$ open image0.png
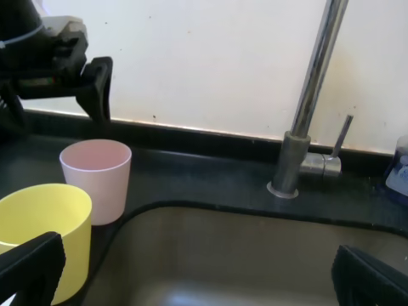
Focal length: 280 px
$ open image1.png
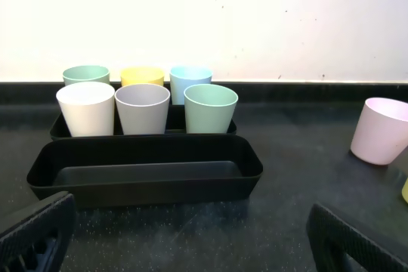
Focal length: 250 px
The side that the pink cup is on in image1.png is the right.
